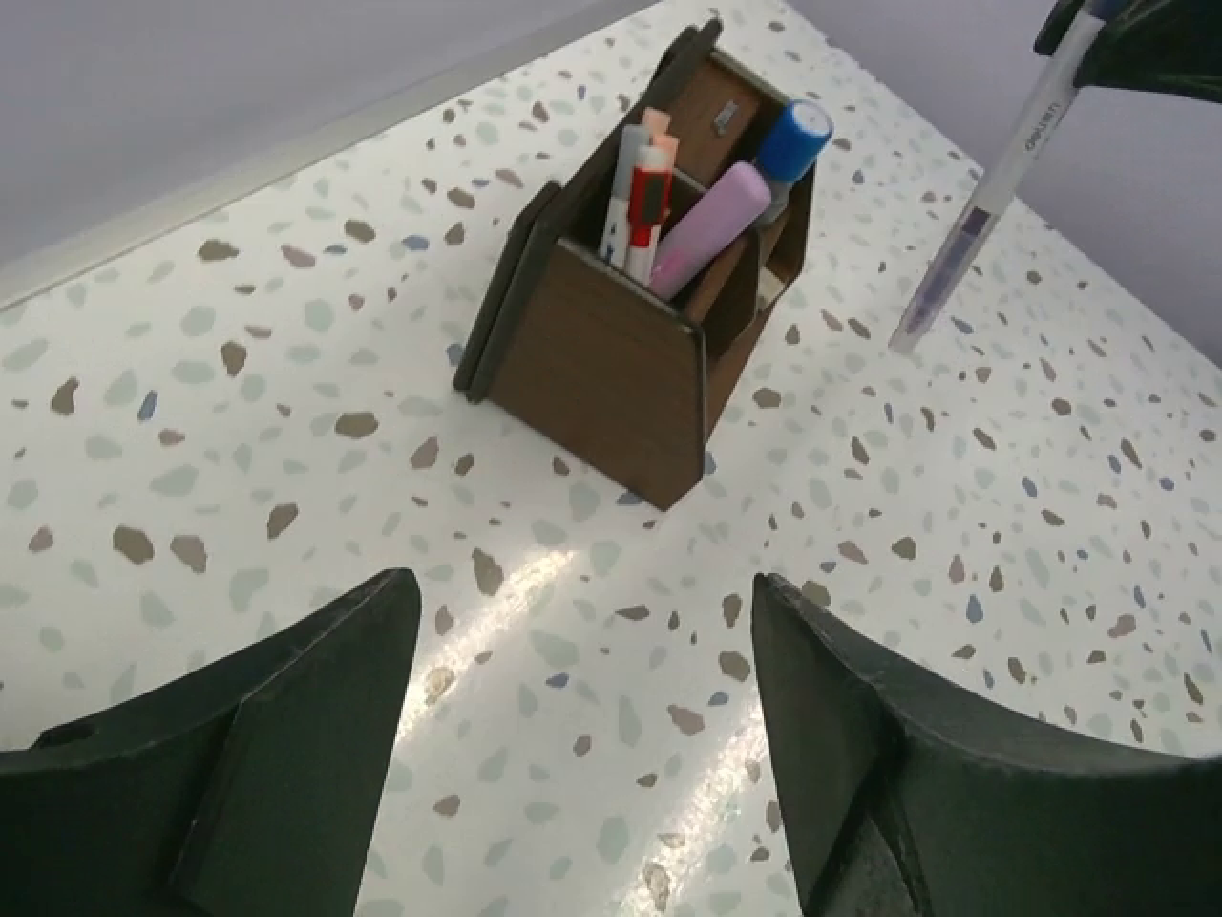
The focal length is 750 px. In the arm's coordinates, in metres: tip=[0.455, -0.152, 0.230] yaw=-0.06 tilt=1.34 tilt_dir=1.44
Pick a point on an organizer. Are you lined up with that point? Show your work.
Organizer: at (621, 373)
Where the gripper would land if it went straight down: (462, 739)
Error right in the image ≈ 0.048 m
Error up in the image ≈ 0.148 m
Image right, in the arm's axes = (cos(yaw), sin(yaw)) = (cos(-0.06), sin(-0.06)) = (0.998, -0.060)
Image up, in the arm's axes = (-sin(yaw), cos(yaw)) = (0.060, 0.998)
Move = error right × image right + error up × image up = 0.048 × (0.998, -0.060) + 0.148 × (0.060, 0.998) = (0.057, 0.145) m
Target = tip + move = (0.455, -0.152) + (0.057, 0.145) = (0.512, -0.007) m
Distance to move = √(0.057² + 0.145²) = 0.156 m
Lined up (within 0.02 m)? 0.156 ≥ 0.02, so no
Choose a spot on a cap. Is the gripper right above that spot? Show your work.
Cap: at (799, 134)
Where the gripper would land if it went straight down: (462, 739)
Error right in the image ≈ 0.123 m
Error up in the image ≈ 0.267 m
Image right, in the arm's axes = (cos(yaw), sin(yaw)) = (cos(-0.06), sin(-0.06)) = (0.998, -0.060)
Image up, in the arm's axes = (-sin(yaw), cos(yaw)) = (0.060, 0.998)
Move = error right × image right + error up × image up = 0.123 × (0.998, -0.060) + 0.267 × (0.060, 0.998) = (0.139, 0.259) m
Target = tip + move = (0.455, -0.152) + (0.139, 0.259) = (0.594, 0.107) m
Distance to move = √(0.139² + 0.259²) = 0.294 m
Lined up (within 0.02 m)? 0.294 ≥ 0.02, so no
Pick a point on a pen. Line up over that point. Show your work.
Pen: at (1054, 94)
Where the gripper would land if it went straight down: (462, 739)
Error right in the image ≈ 0.100 m
Error up in the image ≈ 0.113 m
Image right, in the arm's axes = (cos(yaw), sin(yaw)) = (cos(-0.06), sin(-0.06)) = (0.998, -0.060)
Image up, in the arm's axes = (-sin(yaw), cos(yaw)) = (0.060, 0.998)
Move = error right × image right + error up × image up = 0.100 × (0.998, -0.060) + 0.113 × (0.060, 0.998) = (0.107, 0.107) m
Target = tip + move = (0.455, -0.152) + (0.107, 0.107) = (0.562, -0.045) m
Distance to move = √(0.107² + 0.107²) = 0.151 m
Already lined up (within 0.02 m)? 0.151 ≥ 0.02, so no
